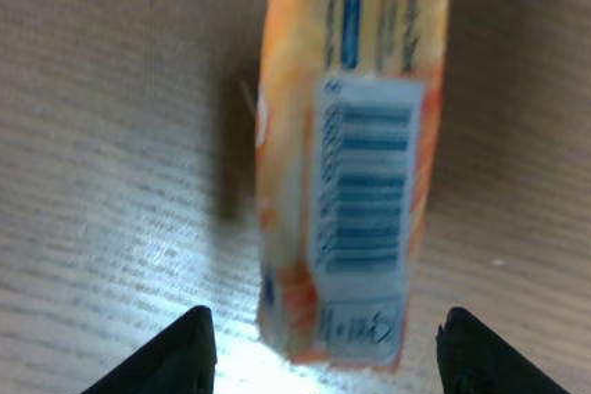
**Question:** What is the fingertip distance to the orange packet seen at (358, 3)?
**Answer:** 0.066 m

